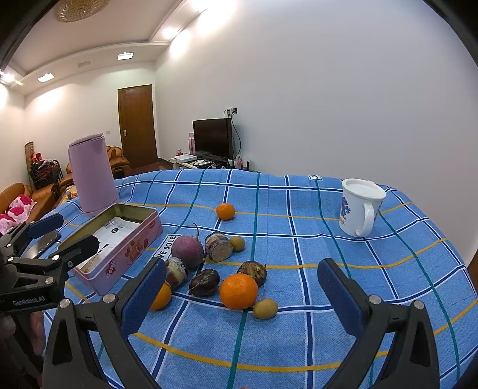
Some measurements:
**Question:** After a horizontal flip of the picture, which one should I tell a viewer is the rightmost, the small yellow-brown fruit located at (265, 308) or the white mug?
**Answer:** The small yellow-brown fruit

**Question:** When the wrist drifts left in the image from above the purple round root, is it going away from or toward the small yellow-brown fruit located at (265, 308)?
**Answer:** Away from

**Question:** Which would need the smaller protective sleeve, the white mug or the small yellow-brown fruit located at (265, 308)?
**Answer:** The small yellow-brown fruit

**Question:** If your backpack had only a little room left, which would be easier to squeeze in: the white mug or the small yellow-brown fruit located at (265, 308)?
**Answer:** The small yellow-brown fruit

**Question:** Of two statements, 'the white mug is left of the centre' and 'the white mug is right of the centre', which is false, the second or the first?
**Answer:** The first

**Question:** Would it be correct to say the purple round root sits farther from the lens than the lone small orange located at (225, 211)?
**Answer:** No

